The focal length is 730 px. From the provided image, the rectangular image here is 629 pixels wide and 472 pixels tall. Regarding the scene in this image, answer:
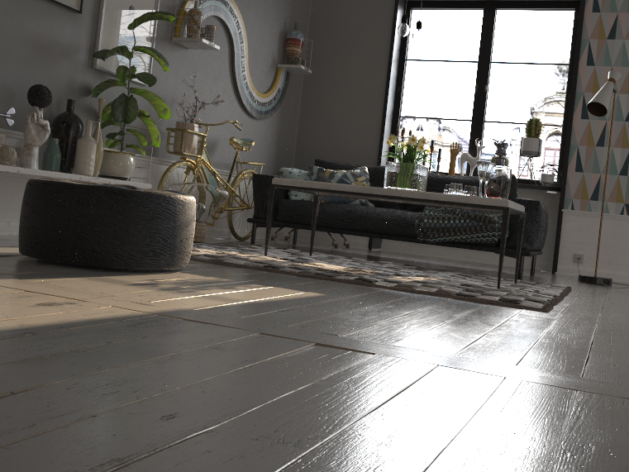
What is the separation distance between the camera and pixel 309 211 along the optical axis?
226 inches

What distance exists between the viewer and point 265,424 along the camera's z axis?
1.14 meters

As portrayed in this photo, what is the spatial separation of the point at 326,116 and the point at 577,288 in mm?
3456

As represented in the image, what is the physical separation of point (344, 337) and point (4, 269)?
4.57ft

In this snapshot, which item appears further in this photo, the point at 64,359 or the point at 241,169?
the point at 241,169

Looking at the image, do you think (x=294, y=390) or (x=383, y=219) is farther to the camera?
(x=383, y=219)

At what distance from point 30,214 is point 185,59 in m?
2.97

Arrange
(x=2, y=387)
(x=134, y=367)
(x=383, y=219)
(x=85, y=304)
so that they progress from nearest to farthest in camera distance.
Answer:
(x=2, y=387) → (x=134, y=367) → (x=85, y=304) → (x=383, y=219)

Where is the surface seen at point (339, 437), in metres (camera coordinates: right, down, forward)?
(0.04, 0.30, 1.11)

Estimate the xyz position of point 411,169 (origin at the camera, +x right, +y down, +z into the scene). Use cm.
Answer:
(59, -41, 441)

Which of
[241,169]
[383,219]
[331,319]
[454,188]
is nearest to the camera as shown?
[331,319]

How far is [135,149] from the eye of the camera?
4.85 metres

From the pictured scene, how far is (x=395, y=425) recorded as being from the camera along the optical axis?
47.4 inches

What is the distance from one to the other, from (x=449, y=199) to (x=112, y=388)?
3.04 meters

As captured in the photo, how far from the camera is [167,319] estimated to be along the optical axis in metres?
1.99

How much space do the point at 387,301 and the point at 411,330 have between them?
0.71m

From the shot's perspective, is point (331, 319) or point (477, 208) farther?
point (477, 208)

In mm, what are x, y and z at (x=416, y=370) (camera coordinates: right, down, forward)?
(228, 301, 1645)

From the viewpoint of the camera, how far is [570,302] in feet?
12.5

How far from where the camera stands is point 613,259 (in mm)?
6429

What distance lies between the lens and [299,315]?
2.33m

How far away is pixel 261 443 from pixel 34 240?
224cm

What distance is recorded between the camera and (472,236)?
517cm
